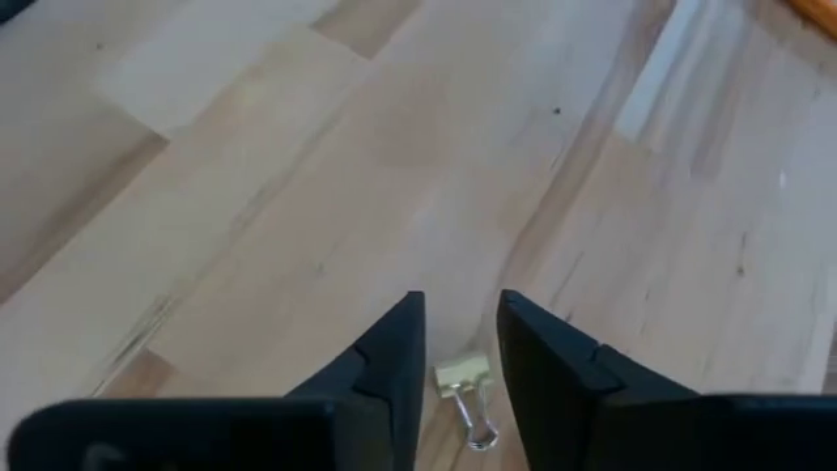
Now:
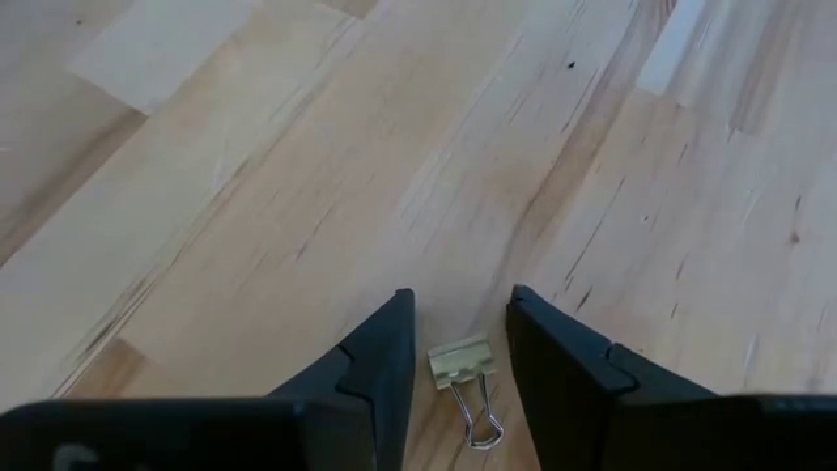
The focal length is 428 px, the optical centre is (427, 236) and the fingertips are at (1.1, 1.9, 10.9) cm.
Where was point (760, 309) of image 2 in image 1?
[709, 332]
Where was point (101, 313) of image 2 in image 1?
[129, 326]
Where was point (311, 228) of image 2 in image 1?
[328, 249]
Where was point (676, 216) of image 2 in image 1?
[644, 249]
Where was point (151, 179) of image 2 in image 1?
[174, 202]
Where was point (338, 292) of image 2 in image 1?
[351, 308]
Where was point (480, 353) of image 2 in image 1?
[479, 366]
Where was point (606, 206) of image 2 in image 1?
[586, 237]
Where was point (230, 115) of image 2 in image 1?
[249, 147]
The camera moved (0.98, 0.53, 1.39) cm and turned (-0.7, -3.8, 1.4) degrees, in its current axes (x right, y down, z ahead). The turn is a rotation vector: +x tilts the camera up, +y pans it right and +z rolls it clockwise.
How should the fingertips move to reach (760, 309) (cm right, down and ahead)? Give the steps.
Same point in image 1: (709, 332)
Lens distortion: small, but the parallax is too slight for a reliable depth
Depth by eye ≈ 10.0 cm
Right of the camera = (x − centre x) × depth ÷ focal length = (760 − 427) × 10.0 ÷ 428 = 7.8 cm
Down from the camera = (y − centre y) × depth ÷ focal length = (309 − 236) × 10.0 ÷ 428 = 1.7 cm
From the fingertips = (right, down, depth) − fingertips = (7.8, 1.7, 10.0) − (1.1, 1.9, 10.9) = (6.7, -0.2, -0.9) cm
If I closed now, would that point be between the fingertips? no
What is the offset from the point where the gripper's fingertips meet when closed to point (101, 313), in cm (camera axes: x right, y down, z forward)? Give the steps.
Same point in image 1: (129, 326)
Lens distortion: small
With the camera's turn undone = (129, 326) rotated by (0.7, 3.8, -1.4) degrees = (172, 323)
Parallax in x = 172 − 101 = 71 px
Pixels from centre = 172 − 427 = -255 px
Depth = (focal length × move right − pixels from centre × move ahead) ÷ parallax = (428 × 0.98 − (-255) × 1.39) ÷ 71 = (419.44 − (-354.45)) ÷ 71 = 773.89 ÷ 71 = 10.9 cm
Right of the camera = (x − centre x) × depth ÷ focal length = (101 − 427) × 10.9 ÷ 428 = -8.3 cm
Down from the camera = (y − centre y) × depth ÷ focal length = (313 − 236) × 10.9 ÷ 428 = 2.0 cm
From the fingertips = (right, down, depth) − fingertips = (-8.3, 2.0, 10.9) − (1.1, 1.9, 10.9) = (-9.4, 0.1, 0.0) cm
If I closed now, would that point be between the fingertips? no
